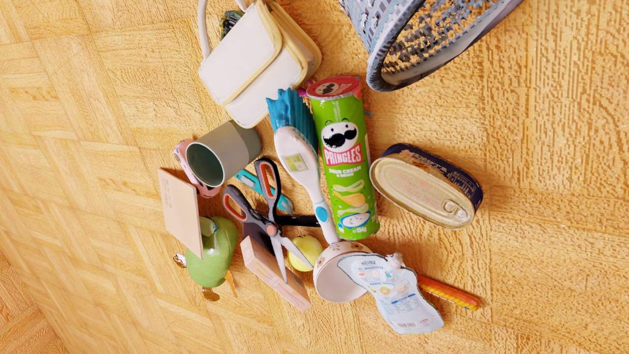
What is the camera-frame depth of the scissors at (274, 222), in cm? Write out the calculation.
Opposite edges: (223, 191), (288, 278)
Actual span parallel to the image plane ≈ 19.2 cm
Span in pixels = √((288 - 223)² + (278 - 191)²) = 109 px
Focal length ≈ 450 px
Depth = focal length · actual span / span in pixels = 450 · 19.2 / 109 = 79.3 cm
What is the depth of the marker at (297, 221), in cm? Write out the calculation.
Opposite edges: (274, 220), (318, 221)
Actual span parallel to the image plane ≈ 7.9 cm
Span in pixels = √((318 - 274)² + (221 - 220)²) = 44 px
Depth = focal length · actual span / span in pixels = 450 · 7.9 / 44 = 80.8 cm
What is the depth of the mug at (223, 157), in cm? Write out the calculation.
Opposite edges: (193, 174), (254, 128)
Actual span parallel to the image plane ≈ 12.9 cm
Span in pixels = √((254 - 193)² + (174 - 128)²) = 76 px
Depth = focal length · actual span / span in pixels = 450 · 12.9 / 76 = 76.4 cm
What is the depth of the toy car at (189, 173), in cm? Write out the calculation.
Opposite edges: (180, 141), (211, 197)
Actual span parallel to the image plane ≈ 12.4 cm
Span in pixels = √((211 - 180)² + (197 - 141)²) = 64 px
Depth = focal length · actual span / span in pixels = 450 · 12.4 / 64 = 87.2 cm
